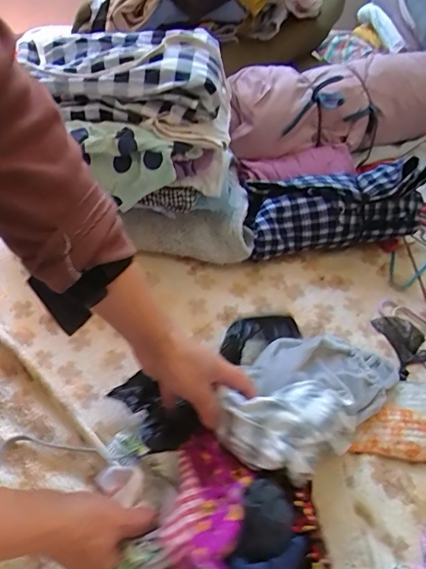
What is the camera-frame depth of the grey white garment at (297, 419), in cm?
51.3
